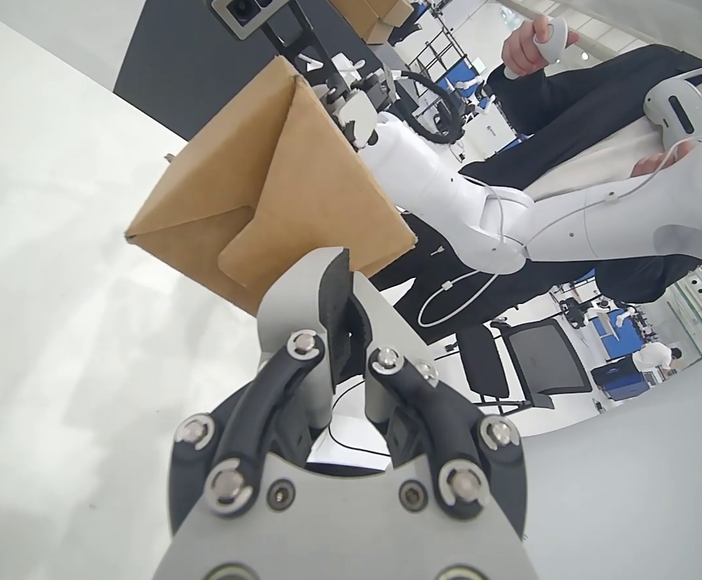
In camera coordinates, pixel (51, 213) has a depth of 32.8 centimetres.
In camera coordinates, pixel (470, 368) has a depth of 149.7 centimetres.
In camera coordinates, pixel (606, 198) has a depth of 33.7 centimetres.
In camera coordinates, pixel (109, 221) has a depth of 37.0 centimetres.
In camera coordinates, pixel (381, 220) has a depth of 14.9 centimetres.
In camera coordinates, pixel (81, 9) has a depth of 124.0 centimetres.
